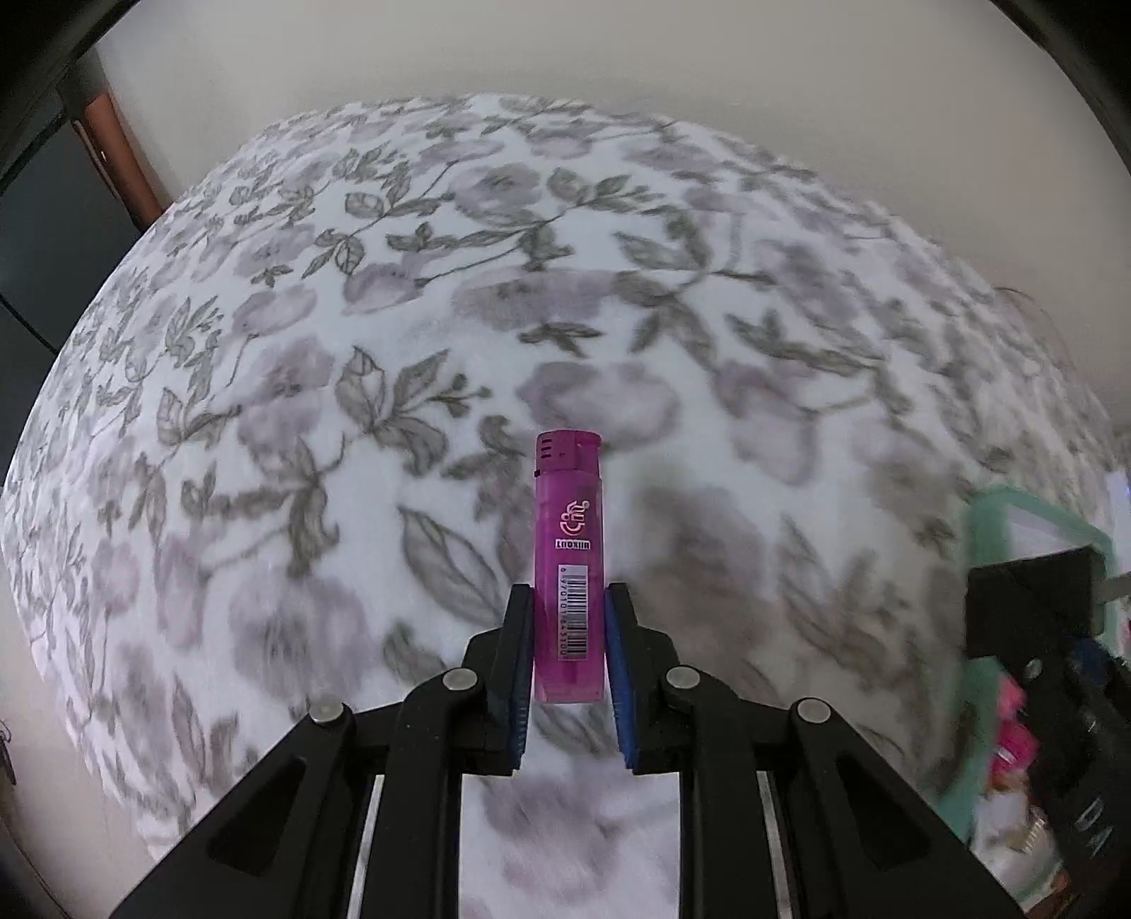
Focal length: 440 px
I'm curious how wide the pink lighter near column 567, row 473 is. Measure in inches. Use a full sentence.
The real-world width of the pink lighter near column 567, row 473 is close to 0.8 in.
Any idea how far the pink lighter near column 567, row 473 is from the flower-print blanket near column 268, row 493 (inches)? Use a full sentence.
The direct distance between the pink lighter near column 567, row 473 and the flower-print blanket near column 268, row 493 works out to 5.8 in.
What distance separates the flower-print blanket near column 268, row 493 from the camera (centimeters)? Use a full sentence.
From the viewpoint of this photo, the flower-print blanket near column 268, row 493 is 17.1 cm away.
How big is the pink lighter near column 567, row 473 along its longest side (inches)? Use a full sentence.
Along its longest axis, the pink lighter near column 567, row 473 measures 3.3 in.
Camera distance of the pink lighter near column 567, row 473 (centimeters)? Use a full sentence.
The pink lighter near column 567, row 473 has a depth from the camera of 13.0 cm.
